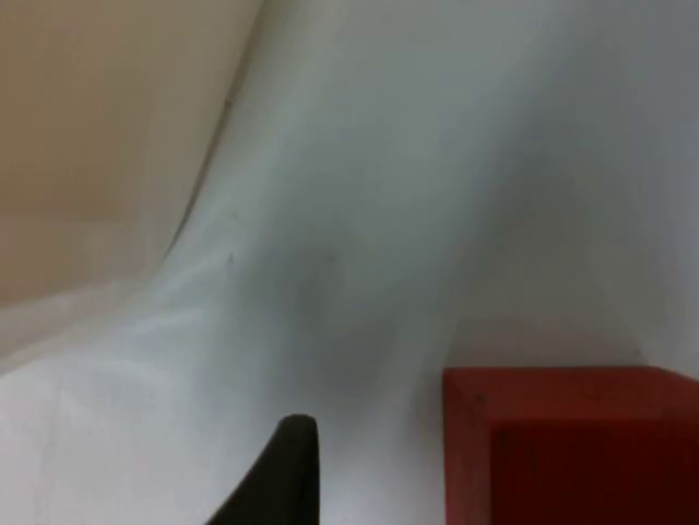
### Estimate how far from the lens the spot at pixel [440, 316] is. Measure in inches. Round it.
6 inches

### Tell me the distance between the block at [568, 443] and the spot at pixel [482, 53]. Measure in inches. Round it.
3 inches

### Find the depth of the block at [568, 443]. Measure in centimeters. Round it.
10 centimeters

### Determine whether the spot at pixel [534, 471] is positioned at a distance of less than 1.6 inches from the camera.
no

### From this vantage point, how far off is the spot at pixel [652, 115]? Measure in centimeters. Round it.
15 centimeters

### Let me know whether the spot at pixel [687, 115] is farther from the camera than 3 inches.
yes

